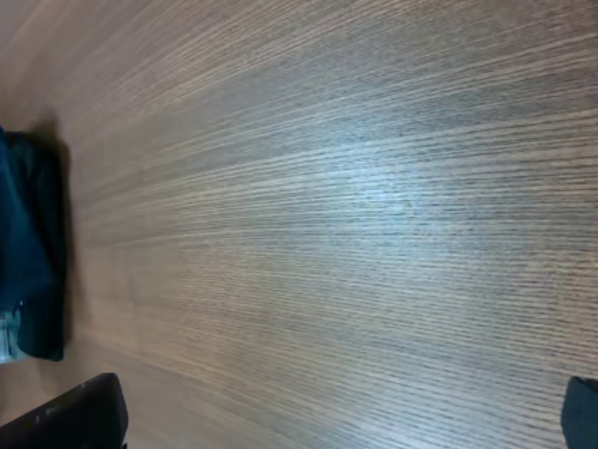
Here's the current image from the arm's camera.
Which of point (x=515, y=31) and point (x=49, y=444) is at the front, depth-wise?
Answer: Point (x=49, y=444).
How far do you reckon point (x=166, y=20) is from point (x=553, y=313)? A rough figure will do.
Answer: 323 millimeters.
What is the distance between the camera and point (x=366, y=134)? A rough figure will do.
Answer: 217 millimeters.
Is point (x=553, y=313) nearer to the camera than point (x=166, y=20), or the other way round?
Answer: Point (x=553, y=313).
